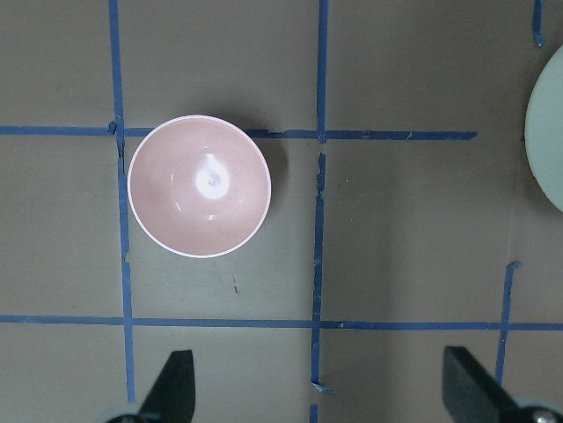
depth from camera for pixel <265, 140>
[1] 1979 millimetres
[2] 1238 millimetres
[3] 484 millimetres
[4] 774 millimetres
3

depth from camera for pixel <478, 70>
[1] 329 millimetres
[2] 470 millimetres
2

depth from camera for pixel <347, 257>
[1] 506 millimetres
[2] 1043 millimetres
1

depth from camera for pixel <193, 33>
[1] 466 millimetres
[2] 219 millimetres
[3] 103 millimetres
[4] 990 millimetres
1

